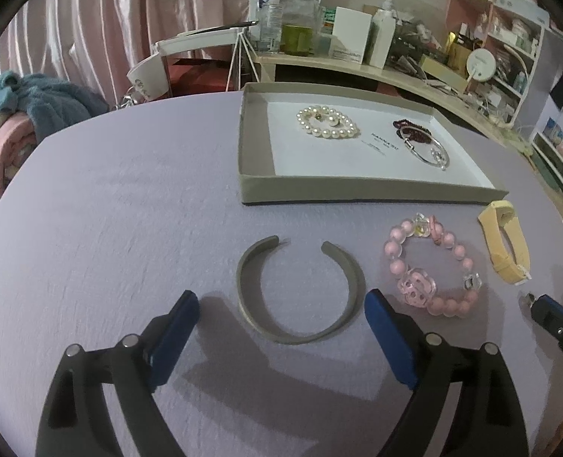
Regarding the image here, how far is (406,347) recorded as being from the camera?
6.6cm

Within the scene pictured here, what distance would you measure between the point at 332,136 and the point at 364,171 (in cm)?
5.6

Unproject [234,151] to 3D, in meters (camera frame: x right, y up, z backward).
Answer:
(-0.043, 0.071, -0.200)

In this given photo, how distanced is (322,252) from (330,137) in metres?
0.137

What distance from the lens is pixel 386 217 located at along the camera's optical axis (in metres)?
0.163

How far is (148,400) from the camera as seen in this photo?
42mm

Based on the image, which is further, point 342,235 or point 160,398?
point 342,235

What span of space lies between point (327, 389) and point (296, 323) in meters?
0.040

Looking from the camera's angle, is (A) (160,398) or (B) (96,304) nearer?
(A) (160,398)

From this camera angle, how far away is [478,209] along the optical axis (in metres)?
0.181

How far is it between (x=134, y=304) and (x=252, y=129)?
18.8 centimetres

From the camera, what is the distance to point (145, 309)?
0.367ft

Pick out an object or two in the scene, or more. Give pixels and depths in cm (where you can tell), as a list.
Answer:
- grey tray [253, 138]: 20.7 cm
- grey open cuff bangle [300, 288]
- pink bead bracelet [431, 273]
- silver bangle [426, 148]
- pearl bracelet [326, 123]

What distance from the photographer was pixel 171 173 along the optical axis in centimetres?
18.0

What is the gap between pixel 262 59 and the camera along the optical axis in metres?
0.473

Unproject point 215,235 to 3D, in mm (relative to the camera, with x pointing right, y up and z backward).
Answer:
(-43, -5, -145)

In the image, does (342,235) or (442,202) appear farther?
(442,202)

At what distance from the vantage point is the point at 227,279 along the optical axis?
0.128m
